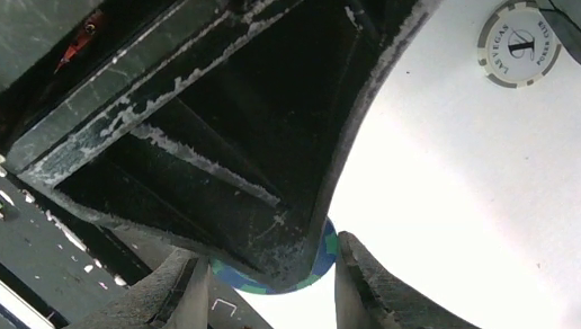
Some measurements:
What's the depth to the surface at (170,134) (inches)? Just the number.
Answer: 3.4
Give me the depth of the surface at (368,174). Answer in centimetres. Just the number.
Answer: 24.9
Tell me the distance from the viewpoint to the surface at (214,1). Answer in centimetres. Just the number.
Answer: 6.5
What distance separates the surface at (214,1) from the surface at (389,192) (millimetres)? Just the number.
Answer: 201
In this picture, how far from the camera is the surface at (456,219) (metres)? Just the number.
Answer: 0.260
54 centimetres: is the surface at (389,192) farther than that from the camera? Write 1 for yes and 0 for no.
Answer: 0
